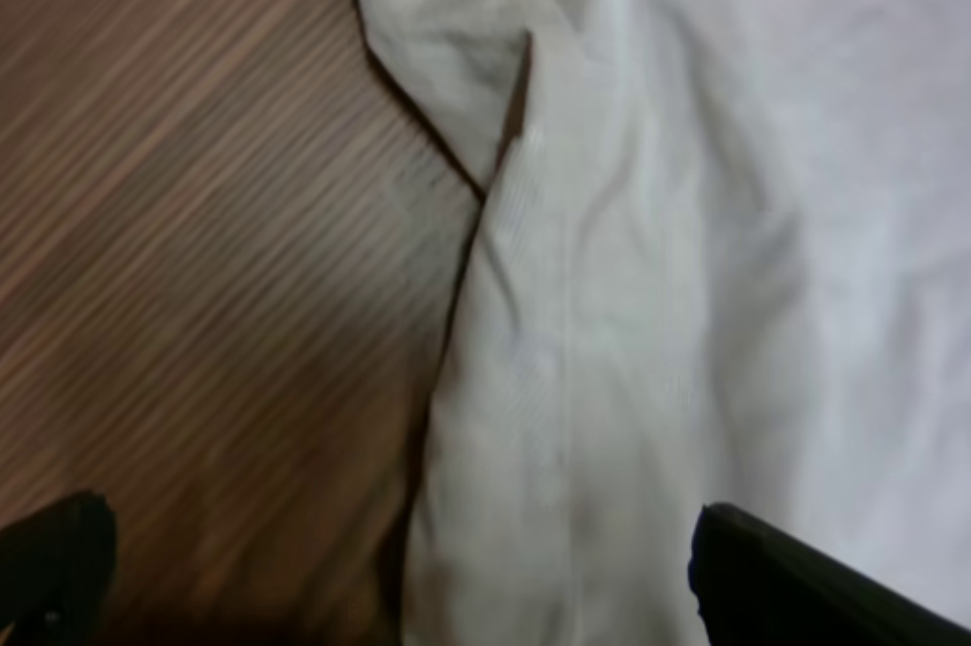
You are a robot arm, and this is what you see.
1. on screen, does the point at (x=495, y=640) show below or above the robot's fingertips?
below
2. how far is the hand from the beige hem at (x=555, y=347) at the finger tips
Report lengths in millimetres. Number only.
87
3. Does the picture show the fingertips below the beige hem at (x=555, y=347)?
yes
